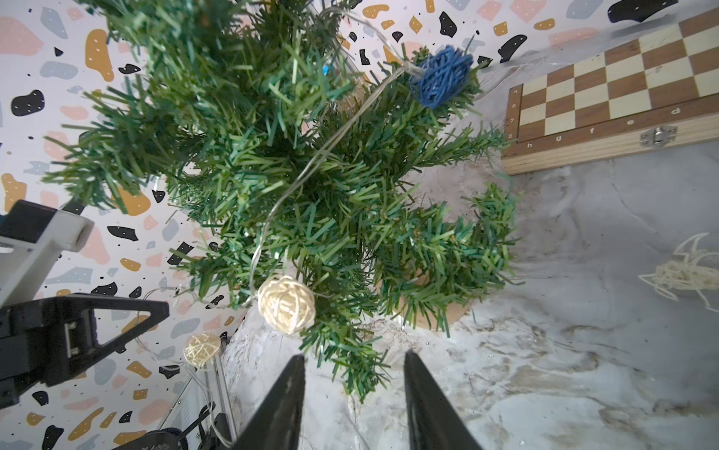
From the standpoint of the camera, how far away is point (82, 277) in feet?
1.582

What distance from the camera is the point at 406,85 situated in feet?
0.548

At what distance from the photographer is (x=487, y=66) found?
1.581 feet

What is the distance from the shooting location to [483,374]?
0.232 m

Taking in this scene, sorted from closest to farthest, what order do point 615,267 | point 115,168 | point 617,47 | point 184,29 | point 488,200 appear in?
point 184,29 < point 115,168 < point 488,200 < point 615,267 < point 617,47

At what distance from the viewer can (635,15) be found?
32.3 centimetres

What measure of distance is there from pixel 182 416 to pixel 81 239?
48.9cm

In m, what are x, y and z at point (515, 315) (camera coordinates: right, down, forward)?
(0.153, 0.081, 0.239)

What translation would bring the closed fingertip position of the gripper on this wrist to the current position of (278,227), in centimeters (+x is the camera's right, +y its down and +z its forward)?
(-3.8, -4.9, 3.1)

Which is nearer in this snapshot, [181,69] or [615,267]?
[181,69]

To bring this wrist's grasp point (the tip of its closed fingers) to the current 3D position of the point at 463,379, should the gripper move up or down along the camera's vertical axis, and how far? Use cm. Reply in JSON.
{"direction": "down", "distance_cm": 8.9}

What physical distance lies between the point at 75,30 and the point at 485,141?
0.664m

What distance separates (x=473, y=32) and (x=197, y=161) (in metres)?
0.512

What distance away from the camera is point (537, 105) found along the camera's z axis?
0.303 m

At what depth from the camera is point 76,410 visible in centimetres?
51.0

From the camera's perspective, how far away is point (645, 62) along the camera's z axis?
0.246 m

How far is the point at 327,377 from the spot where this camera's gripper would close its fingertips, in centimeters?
29.0

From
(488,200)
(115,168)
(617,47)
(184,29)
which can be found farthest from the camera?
(617,47)

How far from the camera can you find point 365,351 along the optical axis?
5.95 inches

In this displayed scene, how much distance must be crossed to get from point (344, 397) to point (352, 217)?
26.6cm

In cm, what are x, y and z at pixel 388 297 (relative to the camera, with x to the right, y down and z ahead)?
(2.5, 5.1, 18.6)

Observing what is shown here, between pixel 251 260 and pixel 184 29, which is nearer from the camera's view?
pixel 184 29

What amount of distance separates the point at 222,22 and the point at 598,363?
1.012ft

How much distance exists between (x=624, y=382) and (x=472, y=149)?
0.189 metres

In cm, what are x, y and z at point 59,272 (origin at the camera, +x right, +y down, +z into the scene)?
(-54.4, 8.5, 46.4)

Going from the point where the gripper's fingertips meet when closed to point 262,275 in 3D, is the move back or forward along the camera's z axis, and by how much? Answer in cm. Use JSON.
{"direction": "forward", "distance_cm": 4.2}
